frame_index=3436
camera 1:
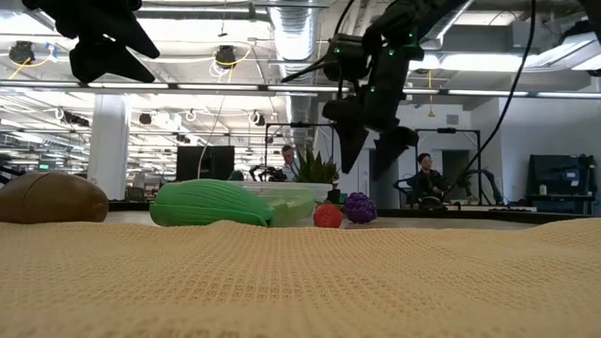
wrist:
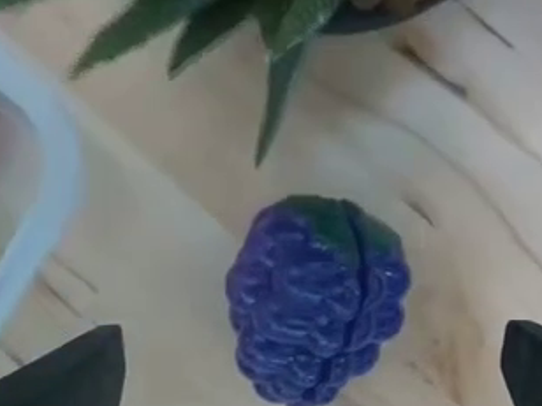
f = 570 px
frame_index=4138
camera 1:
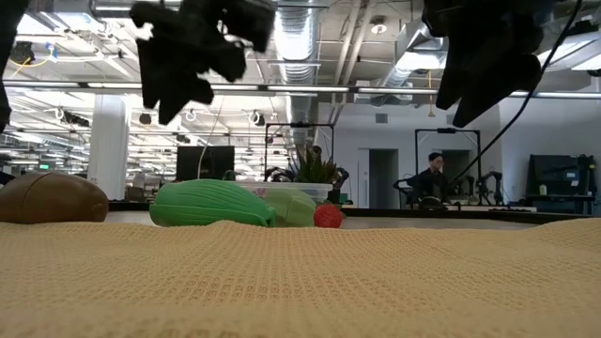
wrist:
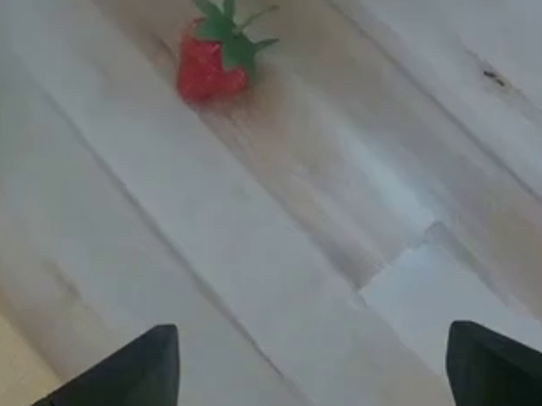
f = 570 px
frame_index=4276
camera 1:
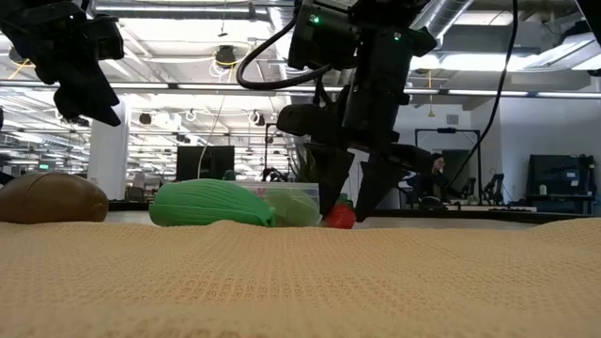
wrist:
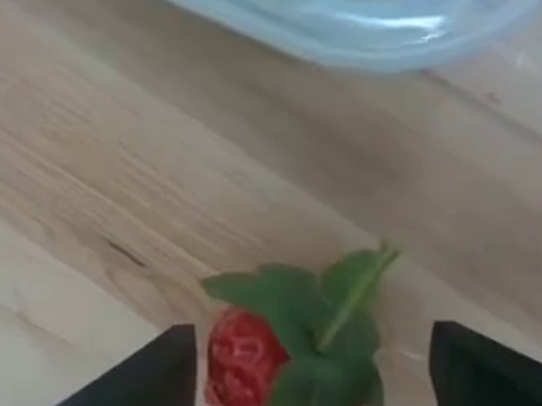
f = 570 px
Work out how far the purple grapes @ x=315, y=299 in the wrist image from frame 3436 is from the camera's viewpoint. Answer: approximately 5.4 in
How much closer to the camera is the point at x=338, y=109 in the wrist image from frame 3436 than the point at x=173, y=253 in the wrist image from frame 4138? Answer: 2.1 in
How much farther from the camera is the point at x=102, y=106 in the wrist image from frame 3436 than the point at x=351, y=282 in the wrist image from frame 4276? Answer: 2.9 in
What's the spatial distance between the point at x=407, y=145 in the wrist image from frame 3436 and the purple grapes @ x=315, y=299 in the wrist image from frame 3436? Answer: approximately 2.7 in
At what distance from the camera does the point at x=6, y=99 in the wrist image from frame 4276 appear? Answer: approximately 5.1 in
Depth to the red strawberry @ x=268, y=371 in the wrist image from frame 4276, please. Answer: approximately 4.1 in
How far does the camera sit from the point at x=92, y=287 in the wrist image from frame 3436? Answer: approximately 7.4 in
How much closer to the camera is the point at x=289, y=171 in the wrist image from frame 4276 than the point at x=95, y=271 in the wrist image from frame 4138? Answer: 4.6 in
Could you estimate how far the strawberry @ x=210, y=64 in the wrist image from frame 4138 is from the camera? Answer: approximately 9.0 in
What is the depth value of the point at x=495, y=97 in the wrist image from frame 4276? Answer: approximately 4.6 in
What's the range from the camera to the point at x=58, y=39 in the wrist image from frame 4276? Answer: approximately 5.0 in
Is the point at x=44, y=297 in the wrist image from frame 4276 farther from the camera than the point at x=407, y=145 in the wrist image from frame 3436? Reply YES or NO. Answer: NO
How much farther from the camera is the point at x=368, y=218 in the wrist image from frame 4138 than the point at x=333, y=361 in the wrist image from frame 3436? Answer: 3.4 in
